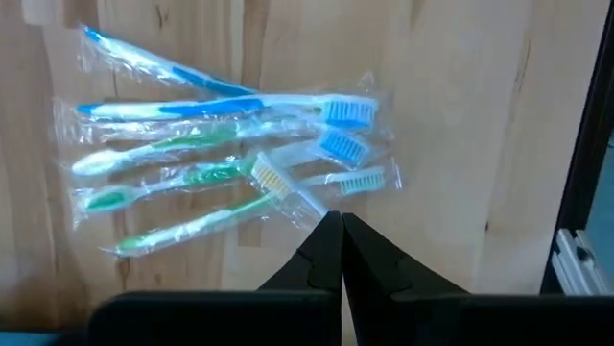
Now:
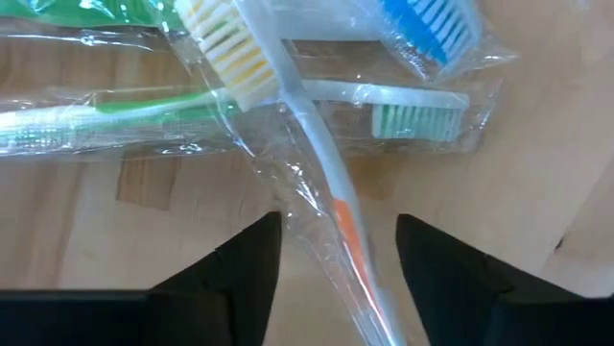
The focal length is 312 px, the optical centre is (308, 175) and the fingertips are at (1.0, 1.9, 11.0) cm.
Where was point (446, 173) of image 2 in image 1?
[392, 200]
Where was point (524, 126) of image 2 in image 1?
[425, 168]
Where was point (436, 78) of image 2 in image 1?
[356, 168]
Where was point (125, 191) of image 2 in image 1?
[241, 241]
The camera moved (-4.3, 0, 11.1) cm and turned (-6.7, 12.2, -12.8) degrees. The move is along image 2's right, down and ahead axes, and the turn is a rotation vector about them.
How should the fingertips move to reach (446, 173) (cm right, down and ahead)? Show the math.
In image 1: (392, 200)
Lens distortion: small
Corrected for the turn = (392, 200) rotated by (6.7, -12.2, 12.8) degrees = (321, 173)
Disparity in x = 321 - 446 = -125 px
Pixels from centre = 321 - 308 = 13 px
Depth = (focal length * move right - pixels from centre * move ahead) / disparity = (312 * (-4.3) - 13 * 11.1) / (-125) = (-1341.6 - 144.3) / (-125) = -1485.9 / (-125) = 11.9 cm
Right of the camera = (x - centre x) * depth / focal length = (446 - 308) * 11.9 / 312 = 5.3 cm
Down from the camera = (y - centre y) * depth / focal length = (173 - 175) * 11.9 / 312 = -0.1 cm
Offset = (right, down, depth) - fingertips = (5.3, -0.1, 11.9) - (1.0, 1.9, 11.0) = (4.3, -2.0, 0.9) cm
Between the fingers? maybe
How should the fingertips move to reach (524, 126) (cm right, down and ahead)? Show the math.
In image 1: (425, 168)
Lens distortion: small
Corrected for the turn = (425, 168) rotated by (6.7, -12.2, 12.8) degrees = (357, 151)
Disparity in x = 357 - 524 = -167 px
Pixels from centre = 357 - 308 = 49 px
Depth = (focal length * move right - pixels from centre * move ahead) / disparity = (312 * (-4.3) - 49 * 11.1) / (-167) = (-1341.6 - 543.9) / (-167) = -1885.5 / (-167) = 11.3 cm
Right of the camera = (x - centre x) * depth / focal length = (524 - 308) * 11.3 / 312 = 7.8 cm
Down from the camera = (y - centre y) * depth / focal length = (126 - 175) * 11.3 / 312 = -1.8 cm
Offset = (right, down, depth) - fingertips = (7.8, -1.8, 11.3) - (1.0, 1.9, 11.0) = (6.8, -3.7, 0.3) cm
Between the fingers? no
